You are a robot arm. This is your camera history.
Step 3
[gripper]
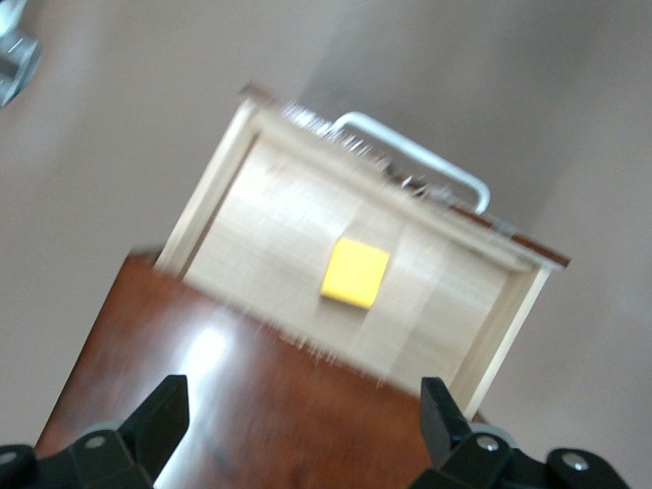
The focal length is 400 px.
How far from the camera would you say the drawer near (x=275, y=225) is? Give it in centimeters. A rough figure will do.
40

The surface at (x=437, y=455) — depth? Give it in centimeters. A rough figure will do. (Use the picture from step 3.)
12

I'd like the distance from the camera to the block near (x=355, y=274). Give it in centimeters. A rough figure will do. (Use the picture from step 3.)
36

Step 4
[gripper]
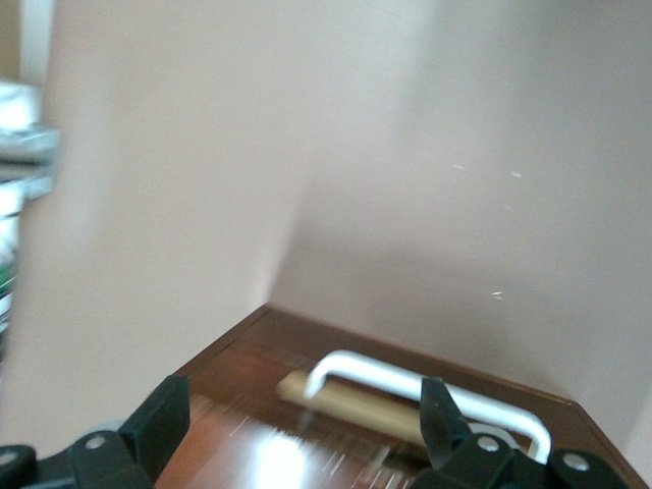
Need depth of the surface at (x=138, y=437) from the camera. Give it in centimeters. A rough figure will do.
11

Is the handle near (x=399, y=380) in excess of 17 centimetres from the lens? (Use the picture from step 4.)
Yep.

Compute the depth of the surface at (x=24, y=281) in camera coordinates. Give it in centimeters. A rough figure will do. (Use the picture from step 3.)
53

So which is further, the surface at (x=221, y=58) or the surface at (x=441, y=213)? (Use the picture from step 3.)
surface at (x=221, y=58)

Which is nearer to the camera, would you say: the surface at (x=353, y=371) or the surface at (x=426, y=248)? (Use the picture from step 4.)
surface at (x=353, y=371)

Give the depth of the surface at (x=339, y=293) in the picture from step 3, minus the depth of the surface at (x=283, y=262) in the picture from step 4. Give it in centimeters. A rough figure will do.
-8

